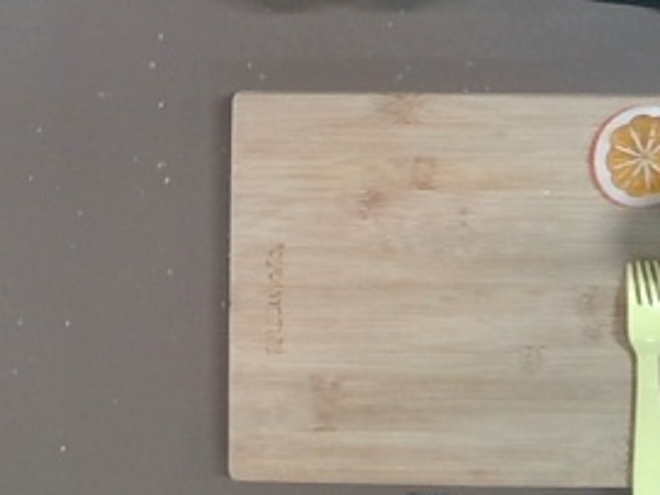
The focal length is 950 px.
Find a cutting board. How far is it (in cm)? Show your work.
Location: (507, 296)
Edges: (517, 485), (522, 95)
Size in the image = √((522 − 517)² + (485 − 95)²) = 390 px
Physical size ≈ 23.7 cm
Distance from the camera = focal length × physical size ÷ size in the image = 950 × 23.7 ÷ 390 = 57.7 cm
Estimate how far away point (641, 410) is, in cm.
55.6
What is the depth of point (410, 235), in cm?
54.7
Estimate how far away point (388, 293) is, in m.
0.554
